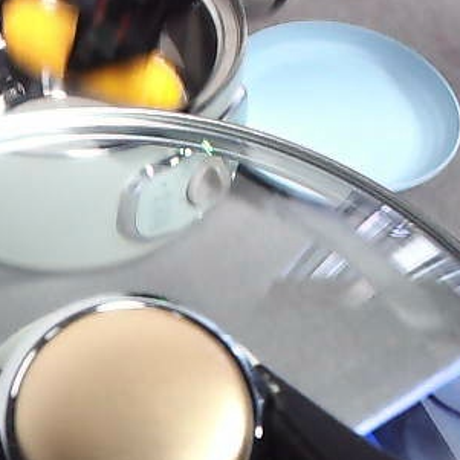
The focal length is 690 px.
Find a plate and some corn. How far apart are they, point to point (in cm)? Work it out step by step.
Plate: pixel (347, 97), depth ≈ 59.4 cm
Corn: pixel (133, 83), depth ≈ 46.8 cm
Offset in the image plane ≈ 18.4 cm
Depth offset = 59.4 − 46.8 = 12.6 cm
Straight-line distance = √(offset in the image plane² + depth offset²) = √(18.4² + 12.6²) = 22.3 cm
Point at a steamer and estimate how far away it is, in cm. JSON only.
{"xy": [28, 210], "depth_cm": 41.7}
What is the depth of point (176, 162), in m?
0.400
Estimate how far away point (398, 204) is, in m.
0.169
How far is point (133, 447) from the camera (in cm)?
9.8
